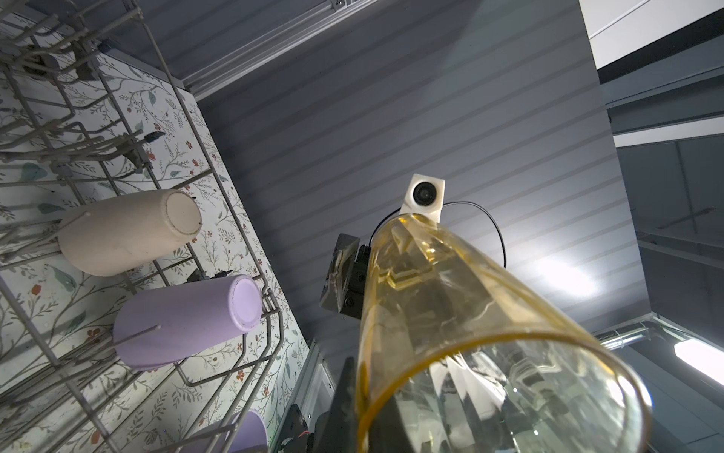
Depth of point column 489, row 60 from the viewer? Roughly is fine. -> 62 centimeters
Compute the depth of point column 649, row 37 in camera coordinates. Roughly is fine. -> 146 centimeters
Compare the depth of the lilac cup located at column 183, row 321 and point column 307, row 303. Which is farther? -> point column 307, row 303
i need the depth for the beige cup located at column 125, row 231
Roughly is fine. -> 25 centimeters
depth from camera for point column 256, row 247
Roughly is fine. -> 67 centimeters
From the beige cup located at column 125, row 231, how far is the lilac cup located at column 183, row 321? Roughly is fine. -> 10 centimeters
